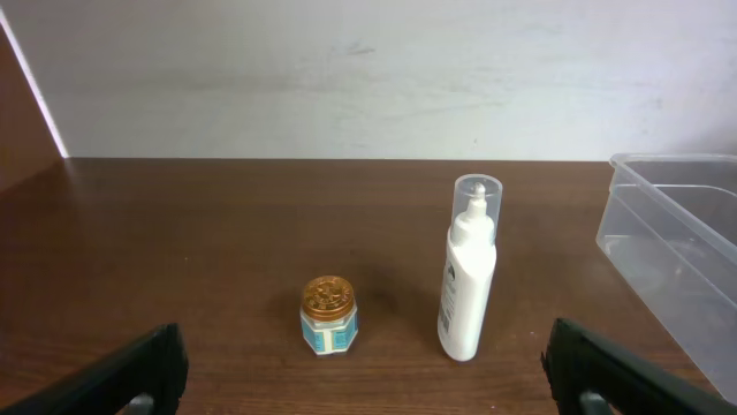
Direction to move the gripper sideways, away from the gold lid at x=328, y=301: right.
To place the gold lid at x=328, y=301 at the container at x=666, y=238, the robot would have to move it horizontally to the right in the image.
Vertical direction of the container at x=666, y=238 from the gold lid at x=328, y=301 in the frame: up
